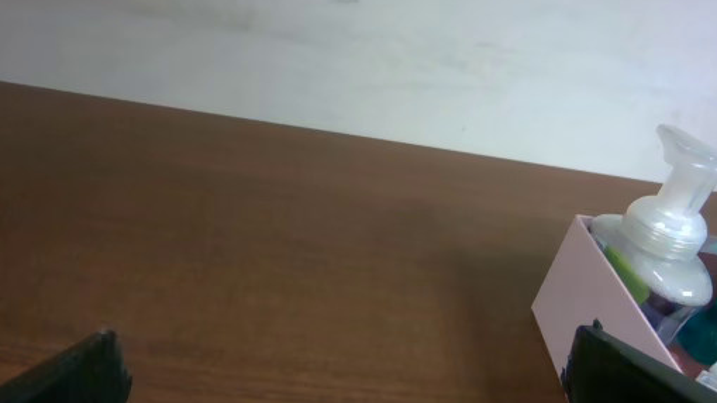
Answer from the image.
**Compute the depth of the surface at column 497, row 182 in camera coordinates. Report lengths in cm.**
57.6 cm, roughly.

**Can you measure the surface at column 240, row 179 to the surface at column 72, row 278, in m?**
About 0.195 m.

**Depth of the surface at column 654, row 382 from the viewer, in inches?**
About 2.8 in from the camera.

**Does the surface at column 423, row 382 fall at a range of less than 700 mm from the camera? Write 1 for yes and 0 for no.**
1

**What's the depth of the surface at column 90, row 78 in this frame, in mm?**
Maybe 611 mm.

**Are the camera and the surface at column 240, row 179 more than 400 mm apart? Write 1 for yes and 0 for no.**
1

